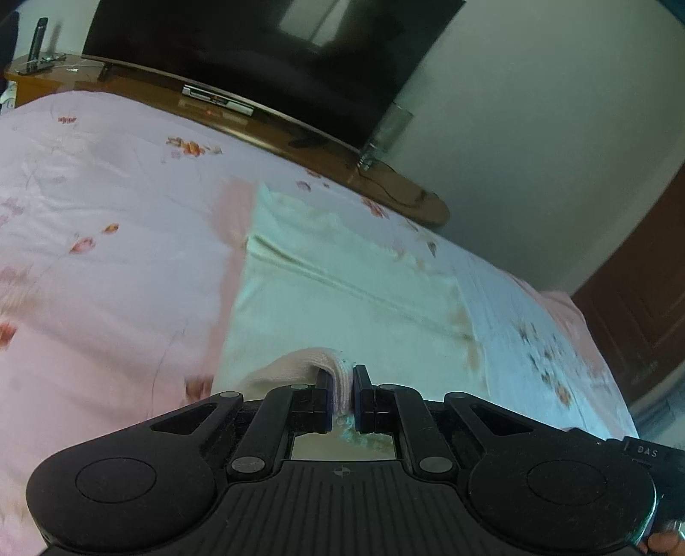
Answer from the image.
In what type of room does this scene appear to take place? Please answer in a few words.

A bedroom

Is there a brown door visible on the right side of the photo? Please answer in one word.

Yes

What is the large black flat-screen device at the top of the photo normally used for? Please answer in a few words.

Watching programmes and videos

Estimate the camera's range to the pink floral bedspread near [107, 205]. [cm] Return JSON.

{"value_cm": 28.0}

